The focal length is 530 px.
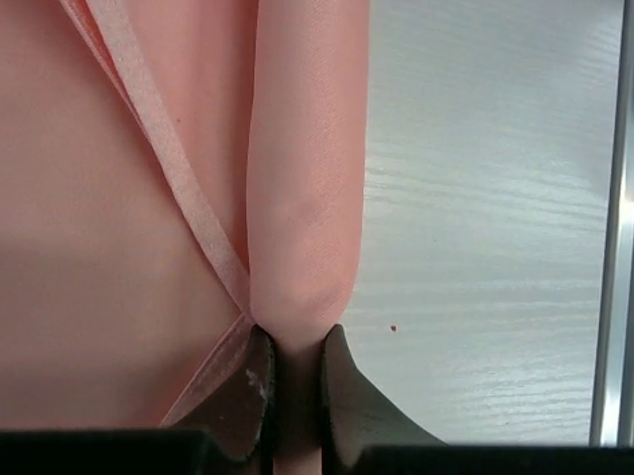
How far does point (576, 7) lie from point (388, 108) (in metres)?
0.09

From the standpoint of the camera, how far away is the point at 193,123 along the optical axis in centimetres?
14.6

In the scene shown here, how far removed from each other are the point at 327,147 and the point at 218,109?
0.119 ft

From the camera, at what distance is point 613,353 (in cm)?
20.8

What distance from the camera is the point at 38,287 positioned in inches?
5.11

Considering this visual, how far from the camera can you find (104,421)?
13.5 cm

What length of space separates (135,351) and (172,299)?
0.02 metres

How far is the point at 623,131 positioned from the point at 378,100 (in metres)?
0.11

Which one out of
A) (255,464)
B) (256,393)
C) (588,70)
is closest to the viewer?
(255,464)

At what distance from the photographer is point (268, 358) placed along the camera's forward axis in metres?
0.12

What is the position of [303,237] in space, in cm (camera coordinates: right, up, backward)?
(-0.3, 0.0, -13.0)

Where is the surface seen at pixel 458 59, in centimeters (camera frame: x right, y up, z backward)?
(4.7, 5.9, -18.1)

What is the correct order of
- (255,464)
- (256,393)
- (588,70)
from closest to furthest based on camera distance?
(255,464) < (256,393) < (588,70)

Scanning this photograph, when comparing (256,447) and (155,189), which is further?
(155,189)

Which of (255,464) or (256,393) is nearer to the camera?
(255,464)

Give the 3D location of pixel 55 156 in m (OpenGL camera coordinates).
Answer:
(-0.066, 0.020, -0.132)

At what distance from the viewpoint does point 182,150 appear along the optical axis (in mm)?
143

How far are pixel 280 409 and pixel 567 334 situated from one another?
0.13 meters

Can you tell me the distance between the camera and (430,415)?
0.18 meters

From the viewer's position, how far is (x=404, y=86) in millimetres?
173

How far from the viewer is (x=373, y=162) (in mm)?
168

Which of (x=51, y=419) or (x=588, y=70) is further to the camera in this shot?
(x=588, y=70)

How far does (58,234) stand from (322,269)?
0.07m
